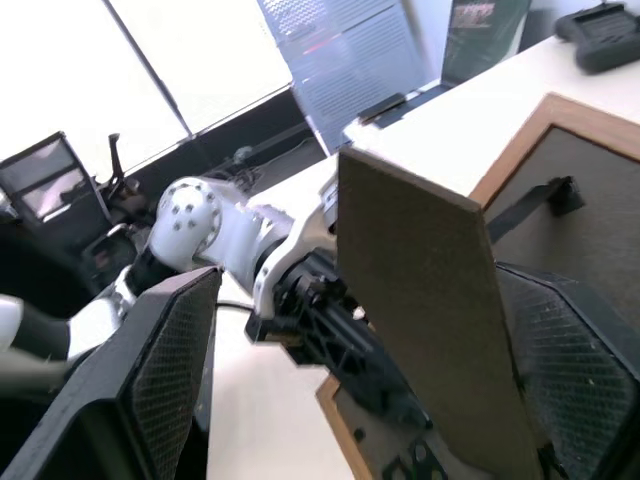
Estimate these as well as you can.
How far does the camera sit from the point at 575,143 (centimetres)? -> Approximately 15.5 centimetres.
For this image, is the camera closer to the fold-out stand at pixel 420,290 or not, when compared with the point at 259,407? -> Yes.
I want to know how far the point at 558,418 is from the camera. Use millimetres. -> Approximately 71 millimetres.
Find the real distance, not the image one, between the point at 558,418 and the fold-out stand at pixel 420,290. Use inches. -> Approximately 1.5 inches.
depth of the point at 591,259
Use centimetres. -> Approximately 14.4 centimetres.
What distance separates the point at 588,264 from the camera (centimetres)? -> Approximately 14.4 centimetres.
